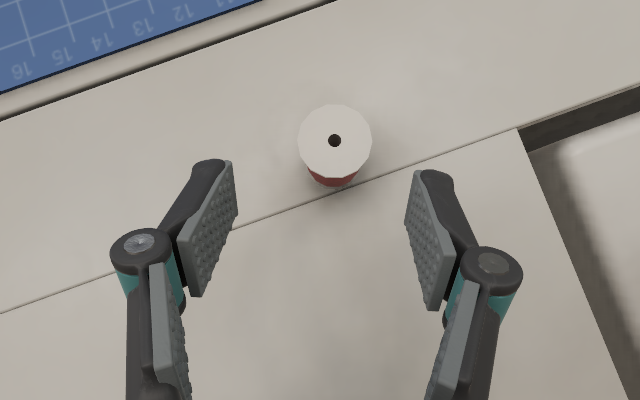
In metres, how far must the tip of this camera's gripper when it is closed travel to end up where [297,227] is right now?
0.086

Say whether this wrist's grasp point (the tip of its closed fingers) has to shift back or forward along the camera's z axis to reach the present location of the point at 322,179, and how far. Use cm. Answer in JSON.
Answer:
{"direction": "forward", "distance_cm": 5.7}

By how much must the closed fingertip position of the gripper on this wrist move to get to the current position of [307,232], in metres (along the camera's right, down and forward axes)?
(-0.007, 0.016, 0.084)

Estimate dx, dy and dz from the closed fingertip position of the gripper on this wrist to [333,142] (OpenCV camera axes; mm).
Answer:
(6, -31, 48)

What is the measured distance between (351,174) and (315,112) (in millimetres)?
35

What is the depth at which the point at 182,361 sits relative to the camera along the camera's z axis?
0.085 meters

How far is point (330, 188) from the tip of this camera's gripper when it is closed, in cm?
8.3

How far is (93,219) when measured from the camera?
22.4 centimetres

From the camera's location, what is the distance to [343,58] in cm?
22.7

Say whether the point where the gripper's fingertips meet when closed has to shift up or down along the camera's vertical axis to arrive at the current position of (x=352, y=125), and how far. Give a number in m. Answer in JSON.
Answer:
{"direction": "up", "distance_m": 0.036}

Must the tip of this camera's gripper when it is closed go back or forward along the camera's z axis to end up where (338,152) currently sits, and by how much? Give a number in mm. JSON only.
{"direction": "forward", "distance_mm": 31}

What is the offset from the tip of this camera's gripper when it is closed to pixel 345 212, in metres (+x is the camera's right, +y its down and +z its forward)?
(0.015, 0.004, 0.084)

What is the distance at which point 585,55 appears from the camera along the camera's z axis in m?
0.224

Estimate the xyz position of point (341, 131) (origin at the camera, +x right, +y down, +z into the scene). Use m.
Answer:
(0.009, -0.030, 0.168)

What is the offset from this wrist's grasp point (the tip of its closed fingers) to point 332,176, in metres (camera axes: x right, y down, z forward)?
(0.005, -0.013, 0.030)

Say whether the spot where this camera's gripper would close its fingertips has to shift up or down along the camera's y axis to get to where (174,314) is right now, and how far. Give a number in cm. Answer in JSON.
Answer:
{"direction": "down", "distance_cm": 2.3}

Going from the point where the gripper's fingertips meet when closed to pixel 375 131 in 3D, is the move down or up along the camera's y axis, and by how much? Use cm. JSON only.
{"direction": "up", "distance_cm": 4.3}

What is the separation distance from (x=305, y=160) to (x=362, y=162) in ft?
0.082

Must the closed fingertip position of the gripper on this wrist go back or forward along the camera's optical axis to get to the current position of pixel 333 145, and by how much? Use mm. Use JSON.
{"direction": "forward", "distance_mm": 55}

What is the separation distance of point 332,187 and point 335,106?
6.0 cm
